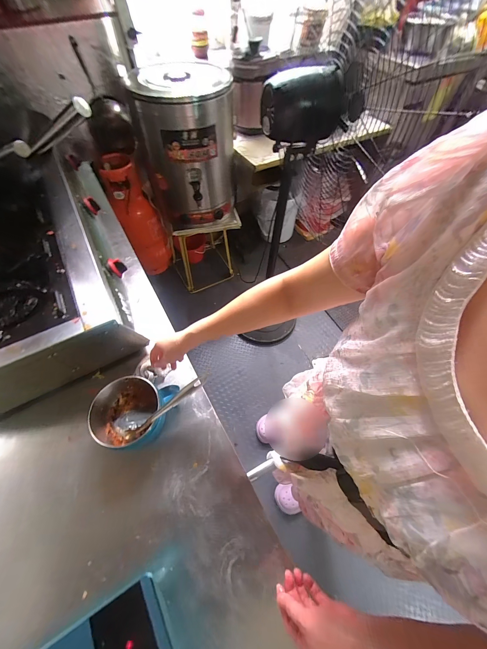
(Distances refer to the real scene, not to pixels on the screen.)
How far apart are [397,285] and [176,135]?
40.90 inches

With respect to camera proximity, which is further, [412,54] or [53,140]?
[412,54]

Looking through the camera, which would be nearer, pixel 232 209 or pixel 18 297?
pixel 18 297

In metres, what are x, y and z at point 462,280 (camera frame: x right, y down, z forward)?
(0.148, -0.030, 0.164)

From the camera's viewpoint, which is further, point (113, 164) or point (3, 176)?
point (113, 164)

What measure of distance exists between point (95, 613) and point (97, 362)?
0.42 meters

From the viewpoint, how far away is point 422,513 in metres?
0.17

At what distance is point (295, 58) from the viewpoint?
1341 mm

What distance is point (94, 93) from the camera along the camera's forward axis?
3.536 ft

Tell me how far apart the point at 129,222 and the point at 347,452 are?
1.45 metres

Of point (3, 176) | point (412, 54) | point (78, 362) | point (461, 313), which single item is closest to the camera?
point (461, 313)

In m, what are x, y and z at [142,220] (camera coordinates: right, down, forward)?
(-0.542, -0.559, 1.296)

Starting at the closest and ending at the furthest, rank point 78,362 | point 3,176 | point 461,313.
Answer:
point 461,313 → point 78,362 → point 3,176

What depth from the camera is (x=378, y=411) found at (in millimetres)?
207

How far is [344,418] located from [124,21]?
4.954 ft

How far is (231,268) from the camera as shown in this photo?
167.5 cm

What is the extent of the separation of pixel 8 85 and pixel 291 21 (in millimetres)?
1271

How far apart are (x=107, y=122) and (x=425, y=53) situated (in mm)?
1670

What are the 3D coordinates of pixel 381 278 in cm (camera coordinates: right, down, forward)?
(12.9, -4.3, 22.7)

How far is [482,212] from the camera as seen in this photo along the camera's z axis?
15.8 cm

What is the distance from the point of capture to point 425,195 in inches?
6.96

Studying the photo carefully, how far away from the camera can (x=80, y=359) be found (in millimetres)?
539

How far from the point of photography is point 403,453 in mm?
189
